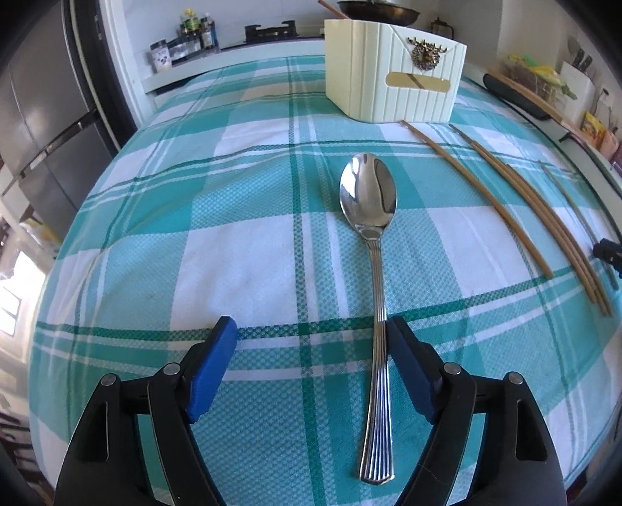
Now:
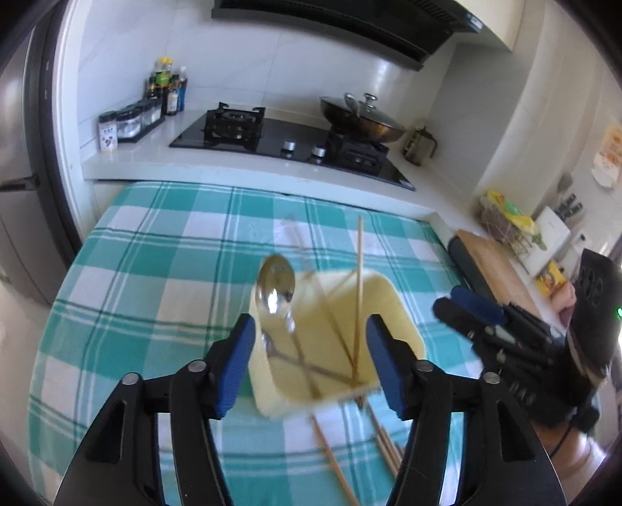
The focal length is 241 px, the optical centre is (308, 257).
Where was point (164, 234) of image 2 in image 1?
[237, 79]
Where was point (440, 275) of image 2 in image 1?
[483, 96]
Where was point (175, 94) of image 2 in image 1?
[208, 32]
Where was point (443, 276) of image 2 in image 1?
[486, 97]
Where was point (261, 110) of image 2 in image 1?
[291, 23]
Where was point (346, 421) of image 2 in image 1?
[436, 131]
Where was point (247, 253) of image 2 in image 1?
[312, 73]
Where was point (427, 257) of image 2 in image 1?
[468, 87]
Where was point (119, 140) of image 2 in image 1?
[172, 61]
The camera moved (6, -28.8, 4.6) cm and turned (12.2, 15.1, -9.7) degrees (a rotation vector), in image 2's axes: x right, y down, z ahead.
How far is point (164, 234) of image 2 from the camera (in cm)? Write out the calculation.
Same point in image 1: (237, 79)
Lens distortion: too large to triangulate
Depth by eye ≈ 38.7 cm
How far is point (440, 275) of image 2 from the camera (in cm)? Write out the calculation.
Same point in image 1: (483, 96)
Lens distortion: too large to triangulate
Depth by eye ≈ 52.6 cm
